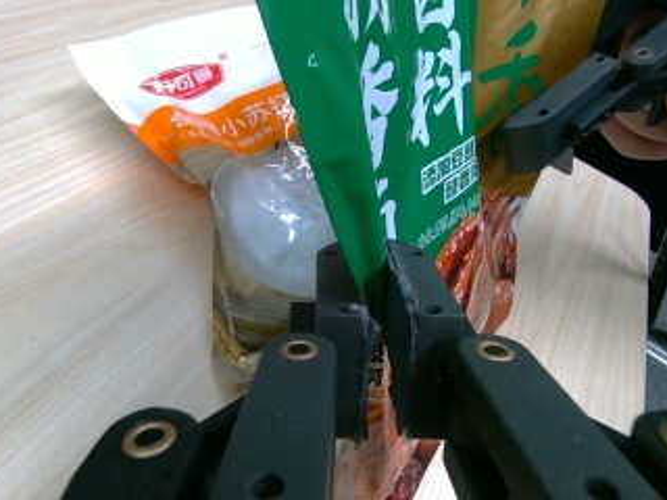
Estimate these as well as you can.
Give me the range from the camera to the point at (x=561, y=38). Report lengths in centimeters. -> around 15.2 centimeters
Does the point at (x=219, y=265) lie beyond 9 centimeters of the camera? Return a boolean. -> true
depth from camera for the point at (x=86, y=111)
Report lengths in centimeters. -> around 25.3 centimeters
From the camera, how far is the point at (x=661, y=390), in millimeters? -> around 1113 millimeters
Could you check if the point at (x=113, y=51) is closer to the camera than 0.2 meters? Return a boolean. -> false
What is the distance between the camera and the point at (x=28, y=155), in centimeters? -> around 22.0 centimeters
